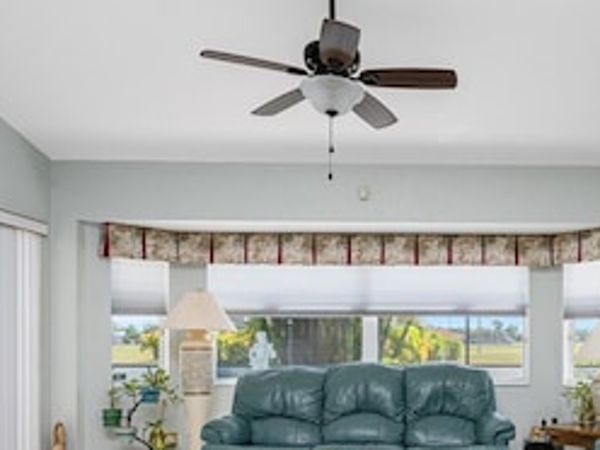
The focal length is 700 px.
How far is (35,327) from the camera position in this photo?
18.4 feet

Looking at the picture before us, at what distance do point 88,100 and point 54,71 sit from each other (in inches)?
13.3

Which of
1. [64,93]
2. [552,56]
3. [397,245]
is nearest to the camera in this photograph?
[552,56]

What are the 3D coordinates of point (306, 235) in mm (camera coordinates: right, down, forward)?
(88, 118, 6231)

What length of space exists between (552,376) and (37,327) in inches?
163

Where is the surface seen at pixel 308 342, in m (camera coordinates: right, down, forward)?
(0.10, 1.07, 6.34)

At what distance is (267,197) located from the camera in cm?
583

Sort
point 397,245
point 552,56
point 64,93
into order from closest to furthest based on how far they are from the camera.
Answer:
point 552,56 < point 64,93 < point 397,245

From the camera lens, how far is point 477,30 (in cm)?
399

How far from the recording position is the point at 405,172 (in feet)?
18.7

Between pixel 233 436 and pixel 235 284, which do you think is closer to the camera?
pixel 233 436

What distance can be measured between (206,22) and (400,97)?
128 cm

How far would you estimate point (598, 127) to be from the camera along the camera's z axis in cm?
486

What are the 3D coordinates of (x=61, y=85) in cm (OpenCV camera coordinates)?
(-143, -82, 498)

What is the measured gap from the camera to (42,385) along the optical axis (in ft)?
18.5

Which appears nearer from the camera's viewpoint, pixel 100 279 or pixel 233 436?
pixel 233 436

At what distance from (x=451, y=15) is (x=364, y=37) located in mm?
510

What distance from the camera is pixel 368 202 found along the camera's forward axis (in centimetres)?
571

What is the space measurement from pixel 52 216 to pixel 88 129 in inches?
35.1

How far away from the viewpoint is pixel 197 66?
4.59m

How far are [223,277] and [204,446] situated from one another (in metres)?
1.83

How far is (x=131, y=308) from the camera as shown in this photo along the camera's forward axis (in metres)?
6.24

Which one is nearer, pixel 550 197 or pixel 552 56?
pixel 552 56
